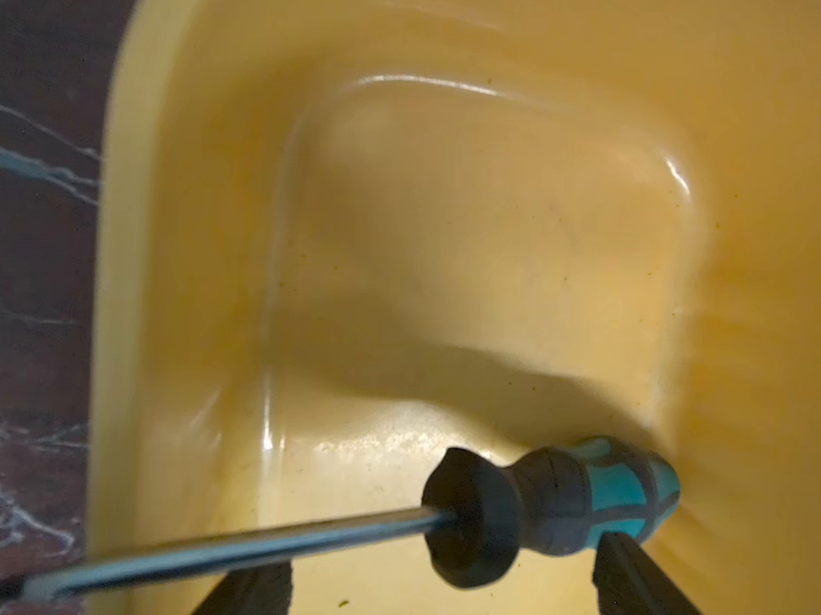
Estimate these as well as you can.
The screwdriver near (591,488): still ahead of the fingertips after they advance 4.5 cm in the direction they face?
no

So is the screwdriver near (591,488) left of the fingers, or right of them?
right

